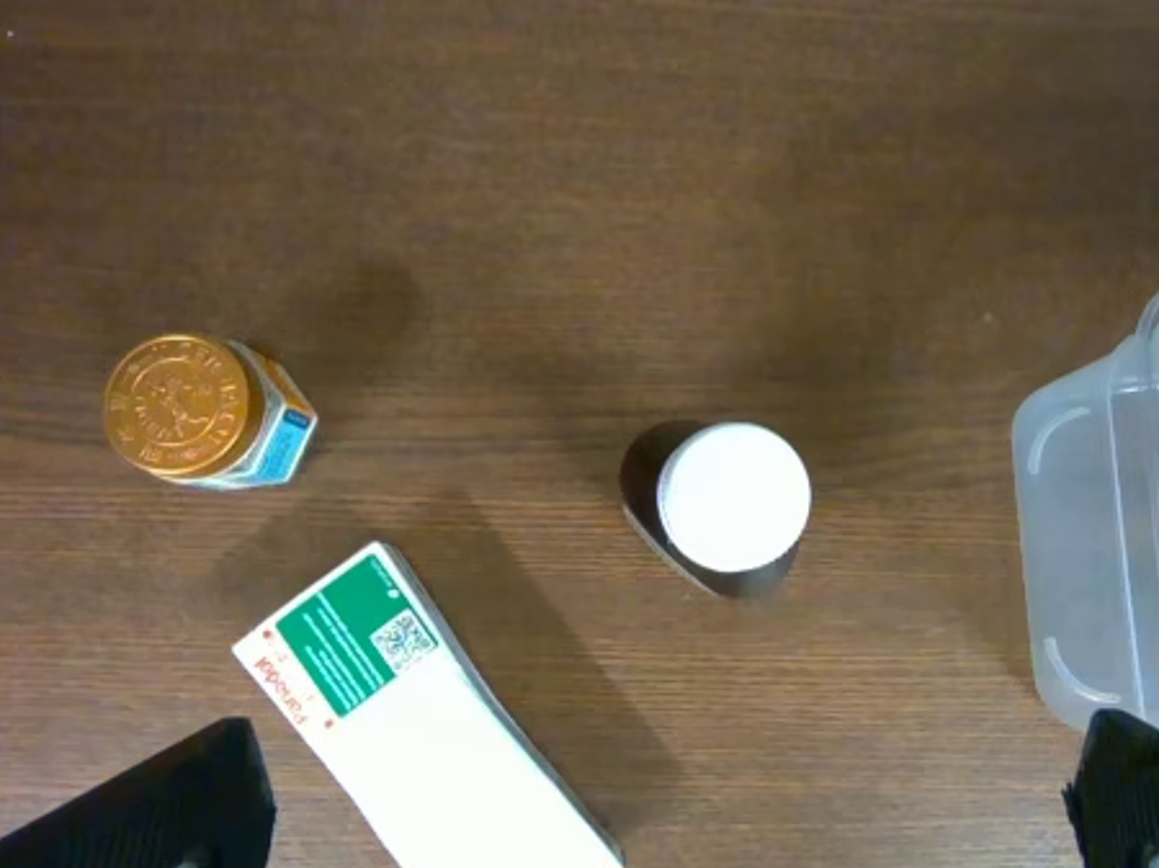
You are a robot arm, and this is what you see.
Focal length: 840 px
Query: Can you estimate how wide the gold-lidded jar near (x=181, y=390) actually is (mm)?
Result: About 40 mm.
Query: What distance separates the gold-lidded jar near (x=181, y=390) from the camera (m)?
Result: About 0.221 m.
